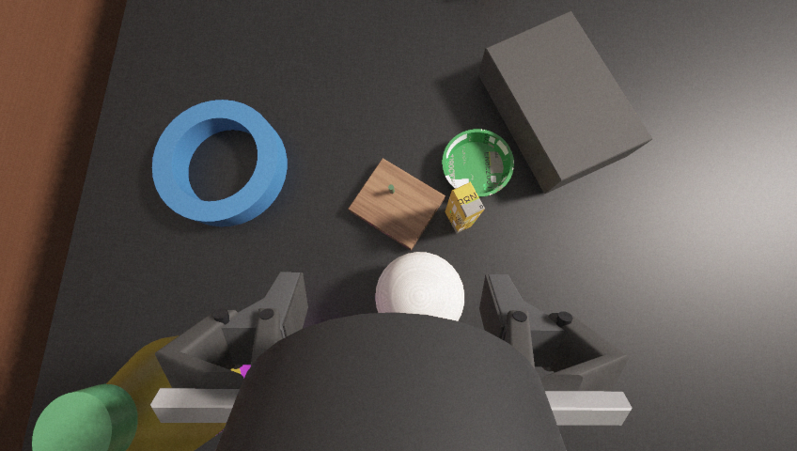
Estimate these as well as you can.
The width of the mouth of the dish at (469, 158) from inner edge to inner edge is 2.2 inches.
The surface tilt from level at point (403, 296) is 20°.
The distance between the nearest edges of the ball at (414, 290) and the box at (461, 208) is 1.2 inches.
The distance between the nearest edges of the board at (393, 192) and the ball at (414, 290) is 0.5 inches.
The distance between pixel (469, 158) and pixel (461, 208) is 3.5 inches.
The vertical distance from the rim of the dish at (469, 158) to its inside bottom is 0.5 inches.
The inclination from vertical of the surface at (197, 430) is 25°.
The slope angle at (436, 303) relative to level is 22°.
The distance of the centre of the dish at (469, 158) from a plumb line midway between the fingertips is 5.0 inches.
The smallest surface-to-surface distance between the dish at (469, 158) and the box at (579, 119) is 0.5 inches.
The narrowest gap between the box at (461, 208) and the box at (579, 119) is 2.8 inches.
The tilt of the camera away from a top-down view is 11°.
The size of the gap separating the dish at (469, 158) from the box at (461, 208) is 0.2 inches.
